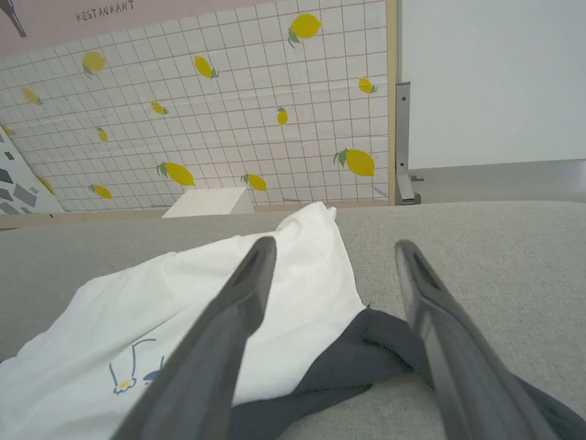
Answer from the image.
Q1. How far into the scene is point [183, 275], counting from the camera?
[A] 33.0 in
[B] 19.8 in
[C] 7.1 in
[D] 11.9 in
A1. D

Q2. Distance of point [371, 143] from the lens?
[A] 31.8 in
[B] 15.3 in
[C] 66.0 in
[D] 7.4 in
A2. A

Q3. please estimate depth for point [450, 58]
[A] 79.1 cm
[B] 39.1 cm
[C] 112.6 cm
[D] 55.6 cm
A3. A

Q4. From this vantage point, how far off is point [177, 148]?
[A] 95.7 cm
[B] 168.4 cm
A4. A

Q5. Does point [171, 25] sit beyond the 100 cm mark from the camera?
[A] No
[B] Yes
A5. A

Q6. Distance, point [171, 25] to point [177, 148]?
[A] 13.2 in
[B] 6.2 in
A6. A

